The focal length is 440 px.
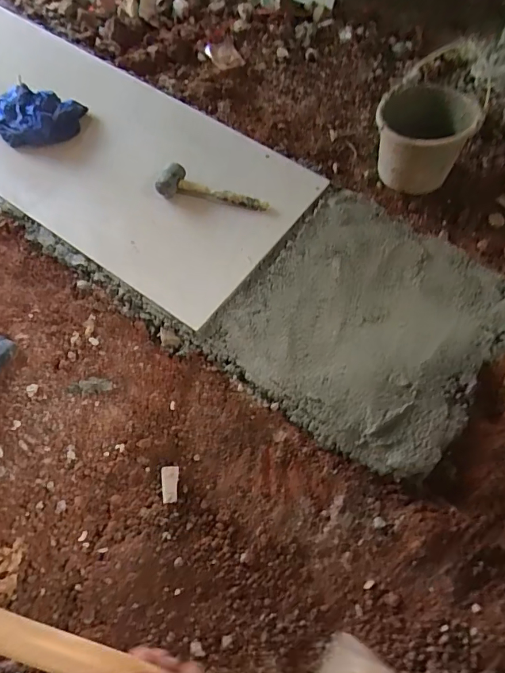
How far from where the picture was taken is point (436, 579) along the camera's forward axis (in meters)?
0.804

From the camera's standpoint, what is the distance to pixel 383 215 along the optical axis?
1.135 metres

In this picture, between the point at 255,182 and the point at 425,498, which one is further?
the point at 255,182

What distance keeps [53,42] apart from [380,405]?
60.03 inches

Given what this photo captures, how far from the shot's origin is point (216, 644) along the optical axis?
2.461 feet

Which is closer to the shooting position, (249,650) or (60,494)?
(249,650)

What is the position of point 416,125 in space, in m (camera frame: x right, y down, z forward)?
(0.415, -0.535, 1.105)

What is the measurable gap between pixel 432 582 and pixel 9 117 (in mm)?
1490

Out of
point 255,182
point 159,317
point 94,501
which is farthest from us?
point 255,182

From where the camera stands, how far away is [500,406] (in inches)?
37.20

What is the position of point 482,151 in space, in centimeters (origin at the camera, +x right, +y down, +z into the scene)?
(65.0, -52.3, 123.4)

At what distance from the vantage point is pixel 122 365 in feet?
3.247

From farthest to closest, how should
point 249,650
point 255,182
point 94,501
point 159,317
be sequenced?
point 255,182 → point 159,317 → point 94,501 → point 249,650

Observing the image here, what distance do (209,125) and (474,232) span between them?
0.784m

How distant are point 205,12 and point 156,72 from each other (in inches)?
13.42

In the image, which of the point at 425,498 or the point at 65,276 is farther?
the point at 65,276

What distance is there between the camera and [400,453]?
883 millimetres

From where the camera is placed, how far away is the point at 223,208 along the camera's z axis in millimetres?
1127

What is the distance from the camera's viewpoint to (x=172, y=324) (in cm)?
102.7

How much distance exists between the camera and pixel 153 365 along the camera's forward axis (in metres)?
1.008

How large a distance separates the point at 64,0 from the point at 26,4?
0.136 m

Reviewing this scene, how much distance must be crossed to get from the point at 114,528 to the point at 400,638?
21.52 inches

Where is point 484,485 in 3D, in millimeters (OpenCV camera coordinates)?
(469, 301, 882)
